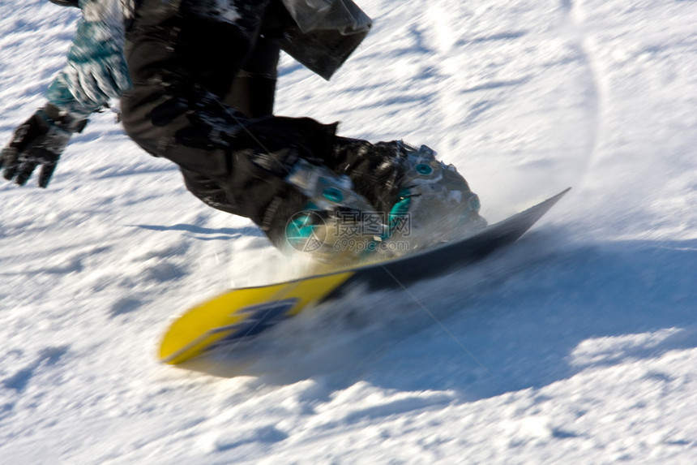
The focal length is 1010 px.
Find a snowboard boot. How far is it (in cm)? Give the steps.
Position in the image: (430, 203)
Opposite edges: (425, 145), (434, 244)
Apparent span = √((434 − 425)² + (244 − 145)²) = 99 px
Actual span ≈ 33.4 cm
Depth = focal length × actual span ÷ apparent span = 1010 × 33.4 ÷ 99 = 340.7 cm
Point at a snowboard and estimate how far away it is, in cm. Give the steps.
Position in the image: (331, 286)
Opposite edges: (162, 341), (567, 188)
Apparent span = √((567 − 162)² + (341 − 188)²) = 433 px
Actual span ≈ 132.1 cm
Depth = focal length × actual span ÷ apparent span = 1010 × 132.1 ÷ 433 = 308.1 cm
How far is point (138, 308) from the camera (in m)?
3.647
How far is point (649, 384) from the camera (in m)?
2.700
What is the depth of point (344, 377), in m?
2.991
